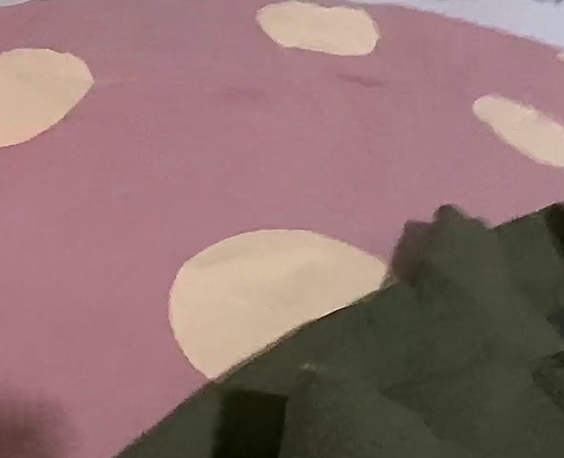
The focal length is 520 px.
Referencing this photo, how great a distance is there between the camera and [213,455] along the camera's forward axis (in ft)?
0.475

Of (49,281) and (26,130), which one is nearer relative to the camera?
(49,281)

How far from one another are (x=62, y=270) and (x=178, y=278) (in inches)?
1.98

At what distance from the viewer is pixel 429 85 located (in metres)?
0.399

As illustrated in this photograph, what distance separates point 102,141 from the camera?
265 millimetres

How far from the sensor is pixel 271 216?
24.9 centimetres

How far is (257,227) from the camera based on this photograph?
0.242 meters

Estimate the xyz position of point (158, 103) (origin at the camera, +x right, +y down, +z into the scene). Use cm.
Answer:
(-7.5, -7.8, 29.8)

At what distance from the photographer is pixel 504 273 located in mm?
218

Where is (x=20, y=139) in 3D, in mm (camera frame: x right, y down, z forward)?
(-145, -58, 256)

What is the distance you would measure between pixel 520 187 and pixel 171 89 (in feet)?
0.777

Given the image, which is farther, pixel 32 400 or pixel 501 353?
pixel 501 353

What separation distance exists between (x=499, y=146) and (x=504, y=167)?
0.092 ft

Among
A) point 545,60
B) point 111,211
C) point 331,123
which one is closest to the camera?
point 111,211

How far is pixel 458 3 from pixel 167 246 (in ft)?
2.319

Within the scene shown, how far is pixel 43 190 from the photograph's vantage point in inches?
9.14

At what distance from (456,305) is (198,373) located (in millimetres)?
106

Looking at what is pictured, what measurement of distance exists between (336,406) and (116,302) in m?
0.112

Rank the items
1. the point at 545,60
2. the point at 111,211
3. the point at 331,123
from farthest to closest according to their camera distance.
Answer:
the point at 545,60 > the point at 331,123 > the point at 111,211

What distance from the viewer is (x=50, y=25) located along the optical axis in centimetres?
36.1

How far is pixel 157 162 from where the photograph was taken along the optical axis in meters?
0.261

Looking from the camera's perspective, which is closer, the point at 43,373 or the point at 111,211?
the point at 43,373

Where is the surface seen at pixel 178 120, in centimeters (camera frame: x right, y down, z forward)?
(-6.1, -6.4, 29.0)
